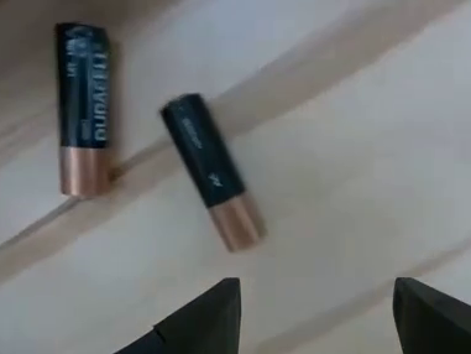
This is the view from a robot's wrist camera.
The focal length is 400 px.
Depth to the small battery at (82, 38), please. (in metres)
0.120
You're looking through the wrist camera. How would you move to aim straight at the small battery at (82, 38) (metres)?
0.070 left, then 0.068 up
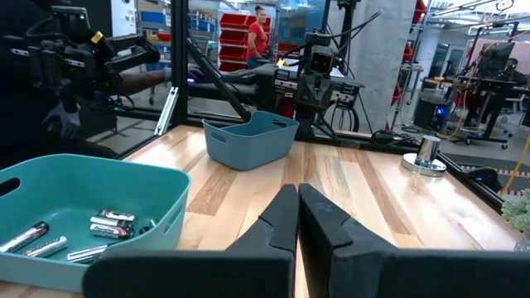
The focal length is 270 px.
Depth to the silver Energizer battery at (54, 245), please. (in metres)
0.292
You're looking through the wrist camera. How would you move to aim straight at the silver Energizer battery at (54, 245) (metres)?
0.249 left, then 0.146 down
